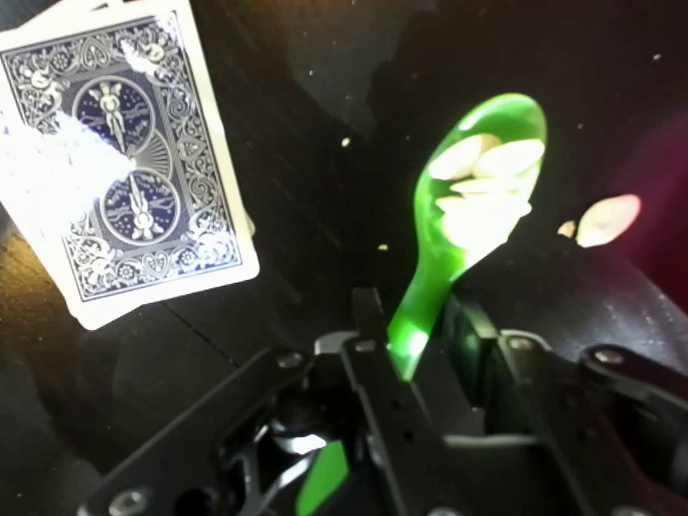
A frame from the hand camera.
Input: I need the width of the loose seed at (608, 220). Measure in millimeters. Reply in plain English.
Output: Width-wise, the loose seed at (608, 220) comes in at 14 millimeters.
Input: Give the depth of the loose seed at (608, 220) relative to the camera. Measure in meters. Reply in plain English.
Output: The loose seed at (608, 220) appears at a camera distance of 0.170 meters.
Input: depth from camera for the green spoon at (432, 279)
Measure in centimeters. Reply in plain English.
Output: The green spoon at (432, 279) lies at roughly 15.7 centimeters from the camera.
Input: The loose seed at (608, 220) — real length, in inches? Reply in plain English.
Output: Judging from the image, the loose seed at (608, 220) is about 0.9 inches long.
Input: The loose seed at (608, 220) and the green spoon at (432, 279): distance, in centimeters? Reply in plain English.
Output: Measured point to point, the loose seed at (608, 220) and the green spoon at (432, 279) are 6.4 centimeters apart.
